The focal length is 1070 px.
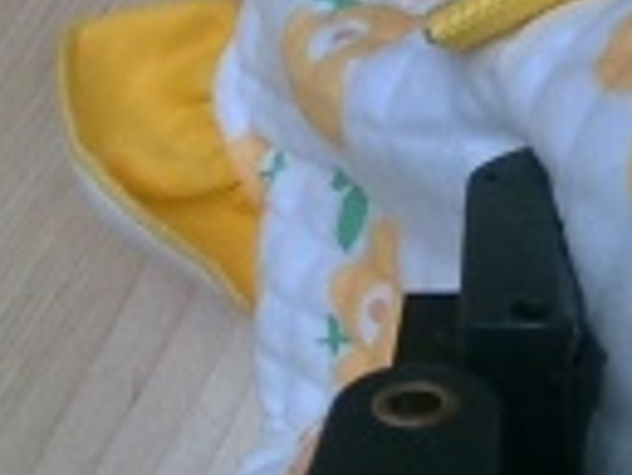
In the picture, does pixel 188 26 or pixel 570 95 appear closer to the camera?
pixel 570 95

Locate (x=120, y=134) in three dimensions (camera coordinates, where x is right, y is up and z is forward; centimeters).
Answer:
(-3.6, 2.0, 21.1)

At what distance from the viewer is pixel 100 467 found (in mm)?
217

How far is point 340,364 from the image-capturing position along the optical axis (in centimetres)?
16.6

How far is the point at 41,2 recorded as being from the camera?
0.231 meters

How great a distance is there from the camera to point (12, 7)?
0.761 ft

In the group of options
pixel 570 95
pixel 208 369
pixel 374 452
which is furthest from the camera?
pixel 208 369

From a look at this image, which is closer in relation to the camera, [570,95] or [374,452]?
[374,452]

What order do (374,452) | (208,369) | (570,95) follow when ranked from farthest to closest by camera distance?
(208,369) → (570,95) → (374,452)

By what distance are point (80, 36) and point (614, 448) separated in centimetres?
15.8

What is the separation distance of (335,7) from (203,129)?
0.181 ft

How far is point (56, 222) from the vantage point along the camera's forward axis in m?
0.224

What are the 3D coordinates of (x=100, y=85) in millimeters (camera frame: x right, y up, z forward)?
(-40, 30, 214)

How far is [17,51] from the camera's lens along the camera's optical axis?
9.08 inches

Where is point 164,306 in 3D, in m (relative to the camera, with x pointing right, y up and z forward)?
(-0.029, -0.013, 0.218)

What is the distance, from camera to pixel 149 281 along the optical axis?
21.9 cm

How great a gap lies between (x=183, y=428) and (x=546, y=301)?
0.146 m

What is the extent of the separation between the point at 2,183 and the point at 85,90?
0.098 ft

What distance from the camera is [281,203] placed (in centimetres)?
18.0

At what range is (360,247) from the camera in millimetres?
164

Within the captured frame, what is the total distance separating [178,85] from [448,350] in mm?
138

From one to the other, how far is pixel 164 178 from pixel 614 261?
13.4cm
